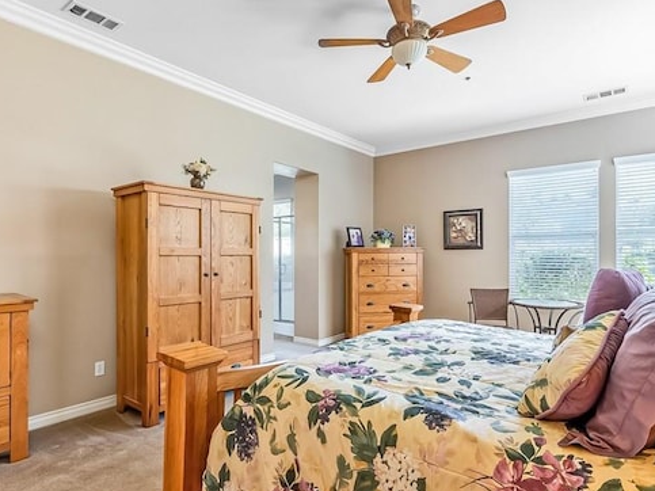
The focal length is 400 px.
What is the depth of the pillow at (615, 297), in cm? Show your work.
Edges: (584, 309), (647, 288)
Actual size ~ 30.7 cm
Size in pixels = sqrt((647 - 584)**2 + (309 - 288)**2) = 66 px
Depth = focal length * actual size / size in pixels = 400 * 30.7 / 66 = 186.1 cm
